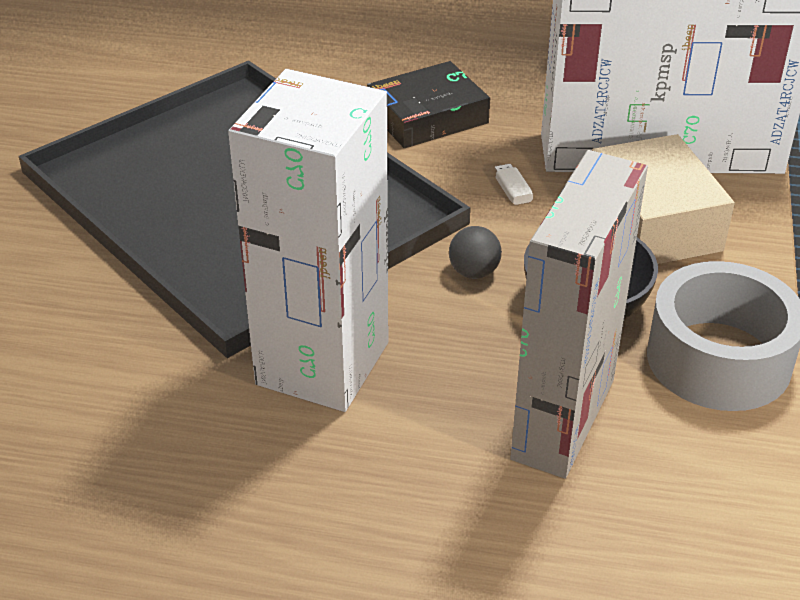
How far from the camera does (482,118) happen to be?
1.100 m

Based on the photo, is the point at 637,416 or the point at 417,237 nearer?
the point at 637,416

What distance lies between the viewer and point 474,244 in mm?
921

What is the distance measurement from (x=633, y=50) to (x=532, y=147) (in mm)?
140

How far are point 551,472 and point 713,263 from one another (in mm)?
204

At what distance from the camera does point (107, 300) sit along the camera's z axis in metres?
0.929

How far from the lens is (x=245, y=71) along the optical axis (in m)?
1.155

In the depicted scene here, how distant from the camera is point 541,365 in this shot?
747mm

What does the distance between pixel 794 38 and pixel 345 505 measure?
50.7cm

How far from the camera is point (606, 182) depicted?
732 millimetres

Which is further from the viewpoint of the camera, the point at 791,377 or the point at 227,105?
the point at 227,105

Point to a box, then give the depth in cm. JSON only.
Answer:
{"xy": [677, 199], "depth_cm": 94.3}

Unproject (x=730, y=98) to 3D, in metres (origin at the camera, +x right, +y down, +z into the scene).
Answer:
(0.265, -0.161, 1.003)

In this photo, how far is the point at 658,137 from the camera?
1.006 meters

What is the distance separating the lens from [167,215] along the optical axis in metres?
1.002

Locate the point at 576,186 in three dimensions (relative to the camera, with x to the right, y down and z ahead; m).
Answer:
(0.103, -0.066, 0.729)

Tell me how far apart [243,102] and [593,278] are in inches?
20.85
